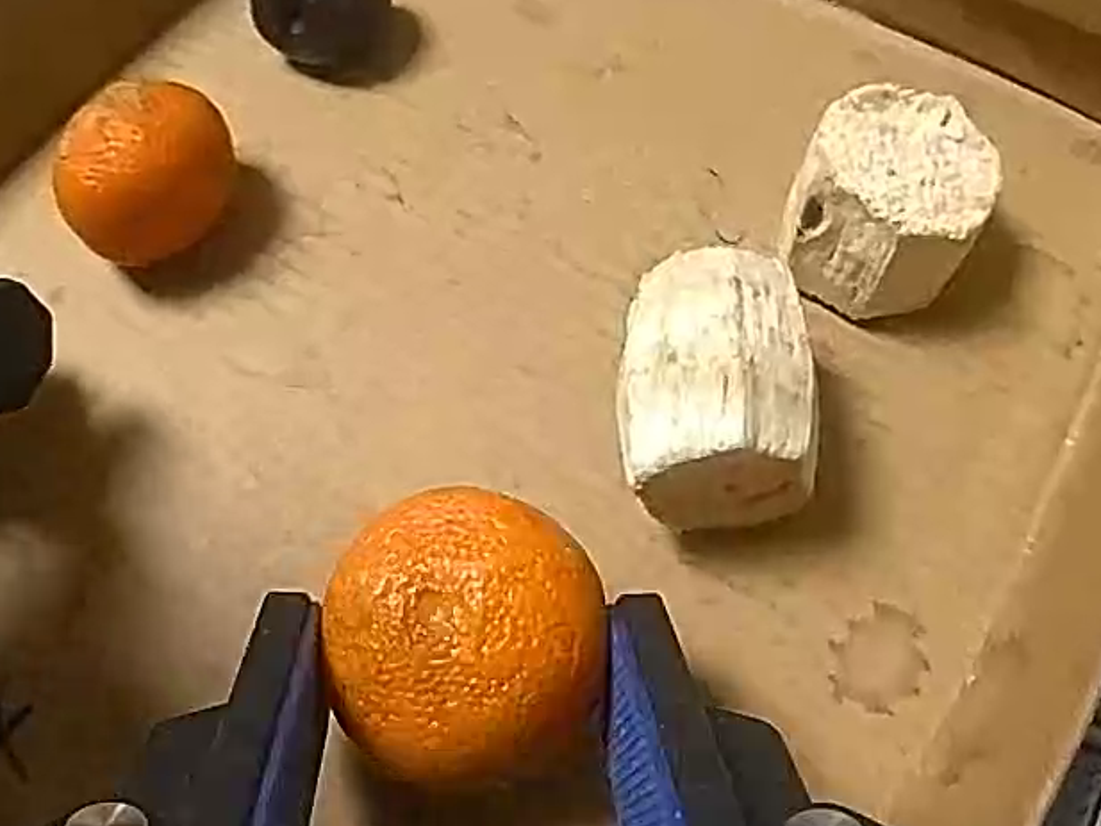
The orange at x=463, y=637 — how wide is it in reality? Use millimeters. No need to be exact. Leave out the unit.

29

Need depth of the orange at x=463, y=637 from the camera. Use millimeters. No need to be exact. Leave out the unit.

105

